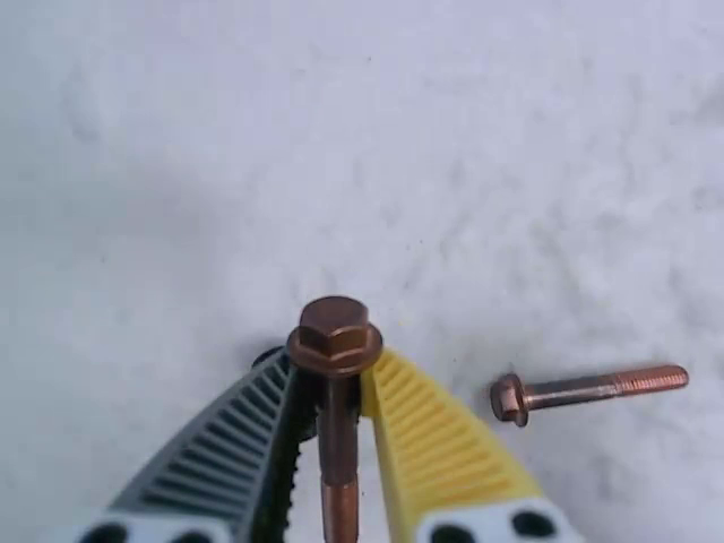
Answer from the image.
camera to pixel (705, 188) distance pls
Use centimetres.
Around 17.4 cm

What is the depth value of pixel (682, 203)? Use centimetres.
Around 17.6 cm

which is deeper the copper-coloured hex bolt at (334, 338) or pixel (479, 179)
Pixel (479, 179)

Need depth of pixel (9, 347) from the camera. Use centimetres.
Around 19.6 cm

Which sits further from the lens, pixel (688, 183) or pixel (451, 381)?
Pixel (451, 381)

Camera distance of pixel (675, 497)? Use centimetres.
Around 21.5 cm

Measure how far the copper-coloured hex bolt at (334, 338) and pixel (675, 497) are from each other. Use centimetres.
Around 19.1 cm

